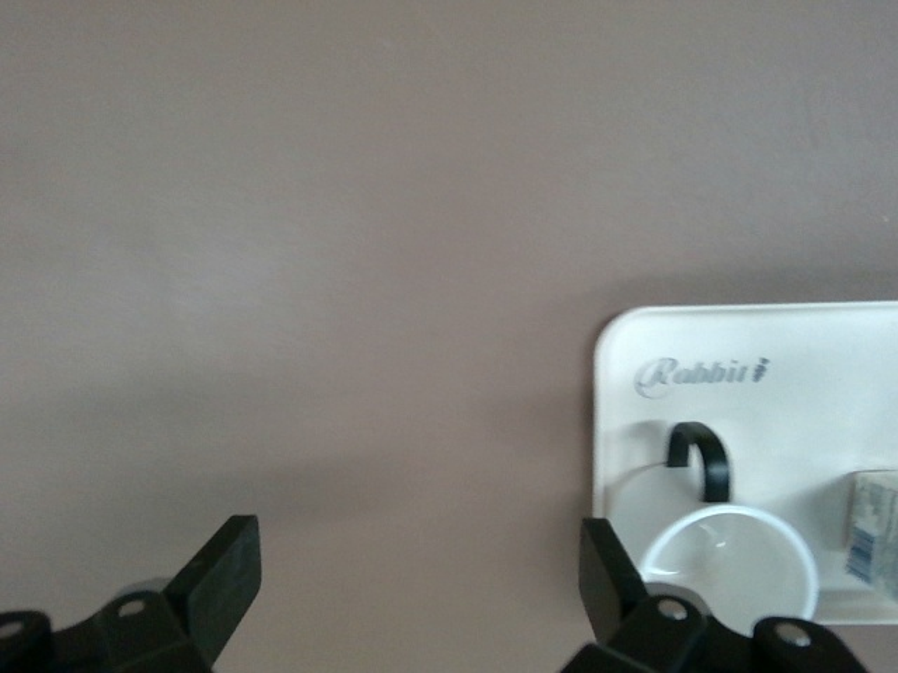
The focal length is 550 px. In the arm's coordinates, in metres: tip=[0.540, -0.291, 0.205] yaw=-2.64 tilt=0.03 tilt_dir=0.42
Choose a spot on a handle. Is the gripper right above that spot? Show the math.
Handle: pixel (688, 435)
Going straight down, the gripper lands at: (449, 407)
Gap right in the image ≈ 0.142 m
Gap up in the image ≈ -0.008 m
Image right, in the arm's axes = (cos(yaw), sin(yaw)) = (cos(-2.64), sin(-2.64)) = (-0.877, -0.481)
Image up, in the arm's axes = (-sin(yaw), cos(yaw)) = (0.481, -0.877)
Move = gap right × image right + gap up × image up = 0.142 × (-0.877, -0.481) + (-0.008) × (0.481, -0.877) = (-0.128, -0.061) m
Goal = tip + move = (0.540, -0.291) + (-0.128, -0.061) = (0.412, -0.352) m
Distance to move = √((-0.128)² + (-0.061)²) = 0.142 m
Lined up (within 0.02 m)? 0.142 ≥ 0.02, so no
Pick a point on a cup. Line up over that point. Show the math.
Cup: pixel (737, 557)
Going straight down, the gripper lands at: (449, 407)
Gap right in the image ≈ 0.195 m
Gap up in the image ≈ -0.106 m
Image right, in the arm's axes = (cos(yaw), sin(yaw)) = (cos(-2.64), sin(-2.64)) = (-0.877, -0.481)
Image up, in the arm's axes = (-sin(yaw), cos(yaw)) = (0.481, -0.877)
Move = gap right × image right + gap up × image up = 0.195 × (-0.877, -0.481) + (-0.106) × (0.481, -0.877) = (-0.222, -0.001) m
Goal = tip + move = (0.540, -0.291) + (-0.222, -0.001) = (0.318, -0.292) m
Distance to move = √((-0.222)² + (-0.001)²) = 0.222 m
Lined up before the move (within 0.02 m)? 0.222 ≥ 0.02, so no
